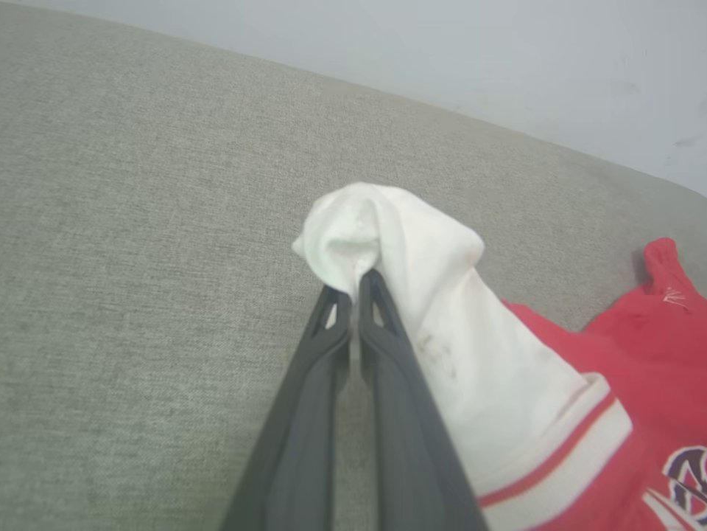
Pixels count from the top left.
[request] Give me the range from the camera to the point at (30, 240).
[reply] Approx. 16.6 cm
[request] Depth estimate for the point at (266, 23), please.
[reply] Approx. 48.7 cm
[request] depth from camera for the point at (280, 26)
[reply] Approx. 49.1 cm
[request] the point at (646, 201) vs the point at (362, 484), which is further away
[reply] The point at (646, 201)
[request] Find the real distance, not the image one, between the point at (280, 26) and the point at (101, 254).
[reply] Approx. 45.8 cm
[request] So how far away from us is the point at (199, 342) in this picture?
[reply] Approx. 16.0 cm
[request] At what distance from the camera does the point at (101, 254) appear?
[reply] Approx. 17.1 cm
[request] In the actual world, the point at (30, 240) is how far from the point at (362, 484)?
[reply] Approx. 18.3 cm
